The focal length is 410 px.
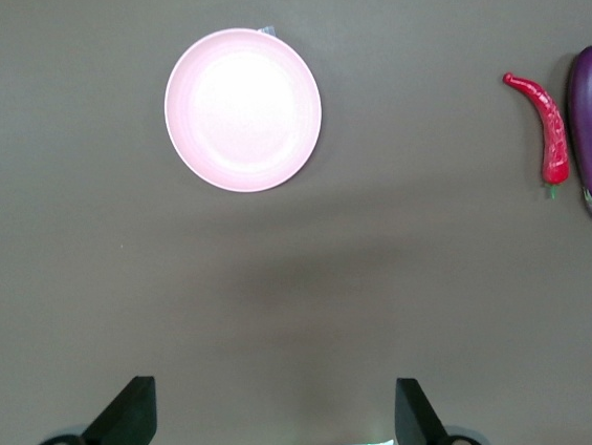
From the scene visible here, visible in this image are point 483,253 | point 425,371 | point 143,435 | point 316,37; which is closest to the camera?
point 143,435

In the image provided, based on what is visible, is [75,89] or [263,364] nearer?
[75,89]

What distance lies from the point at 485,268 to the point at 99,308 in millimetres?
581

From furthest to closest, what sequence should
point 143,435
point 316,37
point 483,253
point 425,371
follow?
point 425,371 → point 483,253 → point 316,37 → point 143,435

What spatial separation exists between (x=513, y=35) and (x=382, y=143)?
20.7cm

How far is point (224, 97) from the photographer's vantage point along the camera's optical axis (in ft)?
1.74

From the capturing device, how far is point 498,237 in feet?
1.88

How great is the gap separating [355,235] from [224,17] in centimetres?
33.1

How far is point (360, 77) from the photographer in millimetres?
525

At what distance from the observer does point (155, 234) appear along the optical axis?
58.6cm

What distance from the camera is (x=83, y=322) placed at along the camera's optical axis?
62.5 cm

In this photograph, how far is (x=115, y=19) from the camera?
516 millimetres

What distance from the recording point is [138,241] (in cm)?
59.0

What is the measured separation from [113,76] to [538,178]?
585 millimetres

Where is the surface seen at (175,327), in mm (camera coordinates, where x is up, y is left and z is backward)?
(-162, 185, -621)

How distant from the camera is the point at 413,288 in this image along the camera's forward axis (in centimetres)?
59.3

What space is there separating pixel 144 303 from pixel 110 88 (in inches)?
12.10

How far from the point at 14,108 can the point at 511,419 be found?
34.46 inches

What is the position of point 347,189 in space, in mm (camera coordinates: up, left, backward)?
(45, -71, -562)

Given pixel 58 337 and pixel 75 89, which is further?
pixel 58 337

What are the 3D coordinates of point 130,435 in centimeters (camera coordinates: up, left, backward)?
(-6.8, 5.3, -12.7)

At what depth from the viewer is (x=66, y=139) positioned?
1.824 ft

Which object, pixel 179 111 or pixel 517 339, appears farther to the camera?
pixel 517 339
